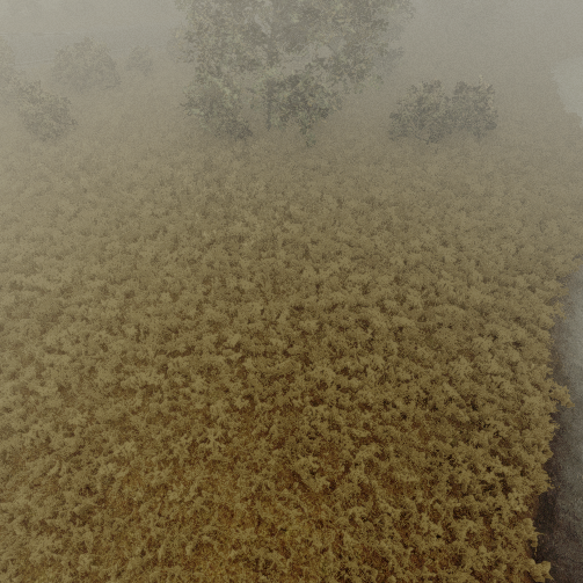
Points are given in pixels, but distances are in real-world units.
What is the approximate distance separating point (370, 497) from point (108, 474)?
6.73m

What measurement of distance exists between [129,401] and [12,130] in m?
19.4

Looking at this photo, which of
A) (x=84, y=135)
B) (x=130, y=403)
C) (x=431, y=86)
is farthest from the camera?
(x=431, y=86)

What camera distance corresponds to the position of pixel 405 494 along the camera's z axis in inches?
407

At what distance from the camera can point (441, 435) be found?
37.9ft

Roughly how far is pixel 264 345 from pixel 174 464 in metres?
4.51

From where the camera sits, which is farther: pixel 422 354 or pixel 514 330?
pixel 514 330

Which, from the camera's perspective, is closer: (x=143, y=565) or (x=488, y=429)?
(x=143, y=565)

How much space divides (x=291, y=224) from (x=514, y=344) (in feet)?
32.3

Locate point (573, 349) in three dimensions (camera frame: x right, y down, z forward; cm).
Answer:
(1014, 204, 1446)

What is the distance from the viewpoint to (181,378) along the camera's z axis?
37.9 feet

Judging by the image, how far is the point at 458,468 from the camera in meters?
10.4

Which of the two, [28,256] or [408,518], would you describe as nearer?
[408,518]

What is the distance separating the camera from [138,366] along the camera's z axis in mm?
11715

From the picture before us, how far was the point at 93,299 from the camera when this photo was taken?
12902 mm

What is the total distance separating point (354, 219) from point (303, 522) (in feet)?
41.4

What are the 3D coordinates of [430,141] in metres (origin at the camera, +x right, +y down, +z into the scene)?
(9.02, -9.85, 24.45)

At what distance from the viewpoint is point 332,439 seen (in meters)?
10.9

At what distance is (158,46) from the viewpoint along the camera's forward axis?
33.8m

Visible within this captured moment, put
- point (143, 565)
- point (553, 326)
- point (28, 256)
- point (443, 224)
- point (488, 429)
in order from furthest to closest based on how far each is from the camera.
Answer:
point (443, 224) → point (553, 326) → point (28, 256) → point (488, 429) → point (143, 565)
